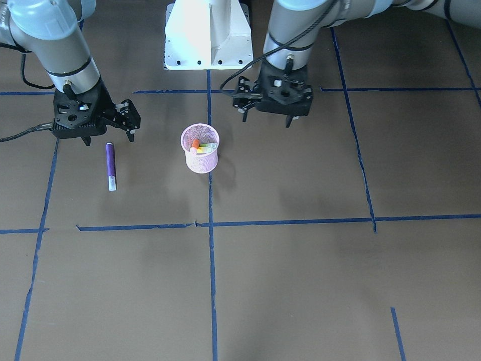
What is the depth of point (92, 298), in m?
0.754
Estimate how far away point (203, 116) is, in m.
0.958
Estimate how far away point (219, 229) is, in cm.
83.0
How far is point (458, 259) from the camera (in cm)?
82.4
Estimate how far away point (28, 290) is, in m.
0.753
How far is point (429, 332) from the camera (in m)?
0.755
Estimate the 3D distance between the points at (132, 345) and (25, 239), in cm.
35.4
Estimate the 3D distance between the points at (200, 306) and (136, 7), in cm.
94.5
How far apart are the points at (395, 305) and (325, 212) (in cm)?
25.7
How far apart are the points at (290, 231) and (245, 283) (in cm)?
16.5
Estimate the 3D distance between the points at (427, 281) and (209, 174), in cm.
57.6
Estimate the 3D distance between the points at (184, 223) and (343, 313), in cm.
41.5
